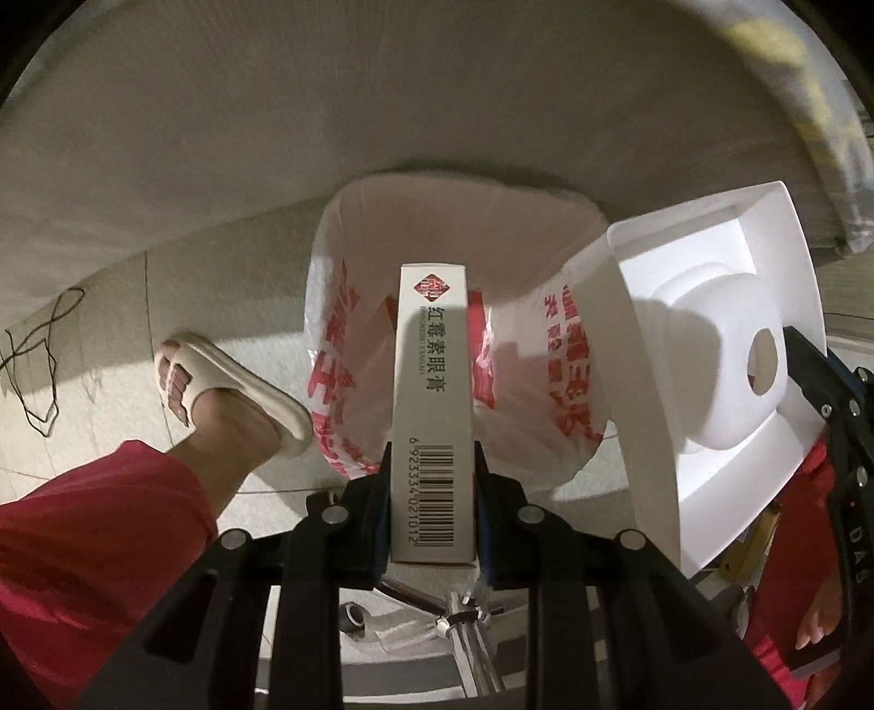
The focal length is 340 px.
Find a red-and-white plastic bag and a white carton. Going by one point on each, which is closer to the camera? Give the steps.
Red-and-white plastic bag: pixel (538, 397), depth ≈ 33.1 cm
White carton: pixel (432, 420), depth ≈ 9.6 cm
Depths: 9.6 < 33.1
Closer: white carton
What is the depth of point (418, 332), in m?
0.106
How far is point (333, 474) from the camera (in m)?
0.449
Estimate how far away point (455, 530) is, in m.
0.085
